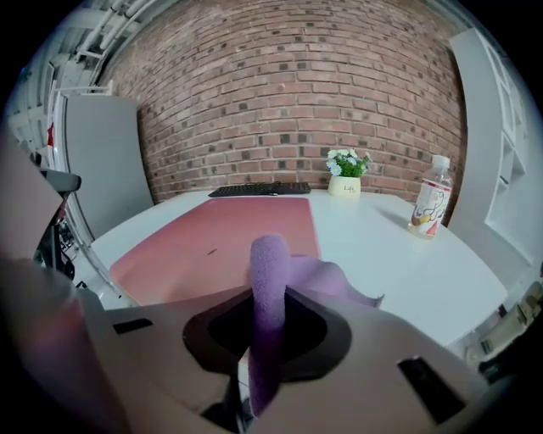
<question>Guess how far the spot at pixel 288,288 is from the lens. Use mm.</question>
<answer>roughly 88 millimeters</answer>
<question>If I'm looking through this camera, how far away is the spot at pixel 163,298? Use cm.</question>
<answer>roughly 12.2 centimeters</answer>
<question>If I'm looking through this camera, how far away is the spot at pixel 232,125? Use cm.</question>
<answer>roughly 51.9 centimeters</answer>
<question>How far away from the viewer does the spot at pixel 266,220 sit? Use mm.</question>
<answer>roughly 301 millimeters</answer>
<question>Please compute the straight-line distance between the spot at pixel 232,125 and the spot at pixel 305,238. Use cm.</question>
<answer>roughly 62.2 centimeters</answer>
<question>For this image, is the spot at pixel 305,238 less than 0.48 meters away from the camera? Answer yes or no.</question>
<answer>yes</answer>
